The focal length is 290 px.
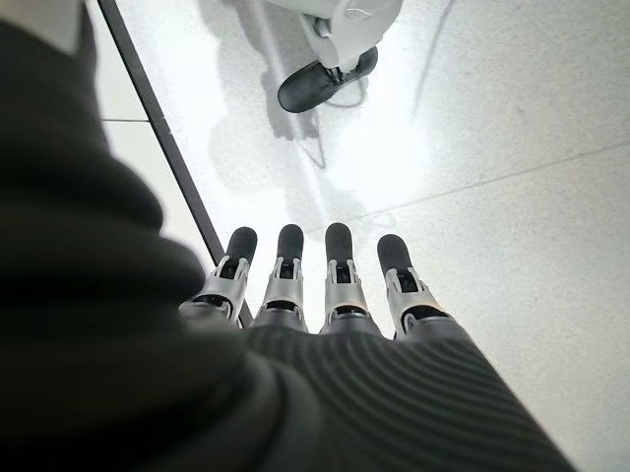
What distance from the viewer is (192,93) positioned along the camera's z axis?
57.1 centimetres

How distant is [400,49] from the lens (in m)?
0.49

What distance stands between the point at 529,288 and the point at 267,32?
0.68m

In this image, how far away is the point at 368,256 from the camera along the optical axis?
620 millimetres

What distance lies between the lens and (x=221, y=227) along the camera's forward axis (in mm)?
657

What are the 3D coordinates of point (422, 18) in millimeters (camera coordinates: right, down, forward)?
(212, -355, 466)

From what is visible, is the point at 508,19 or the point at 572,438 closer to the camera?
the point at 508,19

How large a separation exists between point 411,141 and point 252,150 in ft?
0.99

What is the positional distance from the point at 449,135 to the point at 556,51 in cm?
18.8

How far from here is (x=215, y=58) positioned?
54.1 centimetres

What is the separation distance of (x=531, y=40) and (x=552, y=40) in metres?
0.03

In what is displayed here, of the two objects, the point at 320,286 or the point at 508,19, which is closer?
the point at 508,19

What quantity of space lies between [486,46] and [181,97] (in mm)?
540

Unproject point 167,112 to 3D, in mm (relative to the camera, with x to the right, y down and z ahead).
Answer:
(-248, -255, 591)

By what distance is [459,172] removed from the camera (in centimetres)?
52.7

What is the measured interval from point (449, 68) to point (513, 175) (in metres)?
0.21

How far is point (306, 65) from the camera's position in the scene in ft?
1.71

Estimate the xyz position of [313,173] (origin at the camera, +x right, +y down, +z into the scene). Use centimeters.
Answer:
(4.6, -13.0, 58.4)

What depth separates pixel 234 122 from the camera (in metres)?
0.58

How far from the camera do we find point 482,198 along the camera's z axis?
1.744 ft
